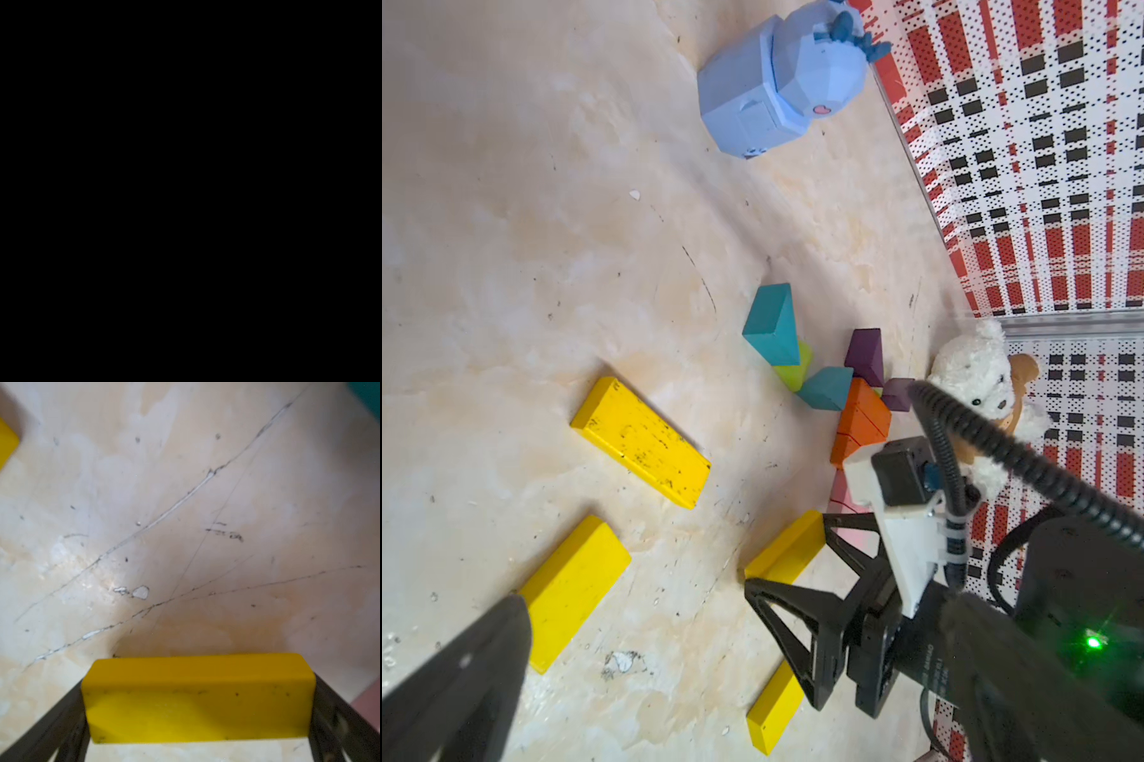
which is nearer, the orange bar at (861, 423) or the point at (631, 71)
Use a full sentence.
Between the orange bar at (861, 423) and the point at (631, 71), the one closer to the camera is the point at (631, 71).
If you stretched a string from the point at (900, 531) straight to the orange bar at (861, 423), how long would it be? Use mm. Use a full sentence.
Measured in 3D, the distance from the point at (900, 531) to the orange bar at (861, 423) is 193 millimeters.
the depth at the lime-green stub at (793, 369)? Use mm. Use a full sentence.
Relative to the camera, the lime-green stub at (793, 369) sits at a depth of 347 millimeters.
Estimate the true distance between the point at (631, 71) and the lime-green stub at (793, 369). Use mm. Use a full sentence.
The distance from the point at (631, 71) to the lime-green stub at (793, 369) is 214 millimeters.
From where the camera stands, is the point at (1058, 278) or the point at (1047, 724) closer? Use a full sentence.
Between the point at (1058, 278) and the point at (1047, 724), the one closer to the camera is the point at (1047, 724).
Compare the point at (416, 209) with the point at (900, 531): which one is closer to the camera? Use a full sentence.
Comparing the point at (416, 209) and the point at (900, 531), the smaller distance from the camera belongs to the point at (416, 209).
